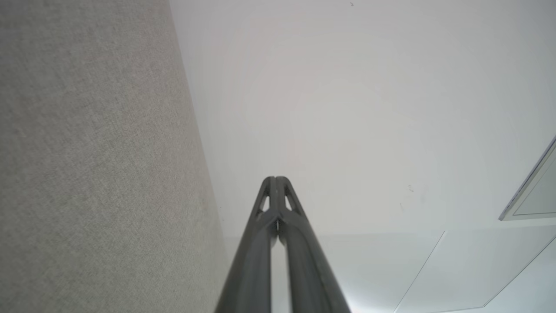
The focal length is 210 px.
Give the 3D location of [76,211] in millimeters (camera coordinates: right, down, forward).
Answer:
(-143, 45, 147)

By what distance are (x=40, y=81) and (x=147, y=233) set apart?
15.9cm

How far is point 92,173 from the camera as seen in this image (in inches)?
6.33

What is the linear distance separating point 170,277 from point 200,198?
126mm

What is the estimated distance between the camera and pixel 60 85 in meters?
0.140

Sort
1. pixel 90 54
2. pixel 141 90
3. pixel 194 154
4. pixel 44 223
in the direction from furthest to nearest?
pixel 194 154 → pixel 141 90 → pixel 90 54 → pixel 44 223

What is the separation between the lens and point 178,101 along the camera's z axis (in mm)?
301

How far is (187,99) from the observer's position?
338mm

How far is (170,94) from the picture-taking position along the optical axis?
27.9 centimetres

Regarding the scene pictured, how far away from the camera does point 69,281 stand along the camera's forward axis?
0.457ft

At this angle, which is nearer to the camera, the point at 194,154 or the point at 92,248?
the point at 92,248

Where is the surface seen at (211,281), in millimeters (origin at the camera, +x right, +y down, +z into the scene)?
(-116, 236, 372)

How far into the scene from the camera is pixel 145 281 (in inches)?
8.29

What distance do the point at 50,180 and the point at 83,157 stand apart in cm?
2.7

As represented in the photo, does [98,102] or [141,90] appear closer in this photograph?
[98,102]

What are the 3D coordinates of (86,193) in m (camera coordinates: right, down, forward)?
(-0.143, 0.034, 0.155)

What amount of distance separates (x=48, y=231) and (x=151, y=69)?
183mm

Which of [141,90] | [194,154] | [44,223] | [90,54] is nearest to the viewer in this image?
[44,223]

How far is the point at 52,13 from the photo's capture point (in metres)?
0.134

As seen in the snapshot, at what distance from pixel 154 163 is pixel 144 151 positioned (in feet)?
0.067

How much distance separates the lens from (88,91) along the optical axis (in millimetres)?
161

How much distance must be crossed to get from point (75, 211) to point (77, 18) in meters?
0.144

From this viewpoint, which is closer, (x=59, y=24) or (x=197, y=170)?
(x=59, y=24)
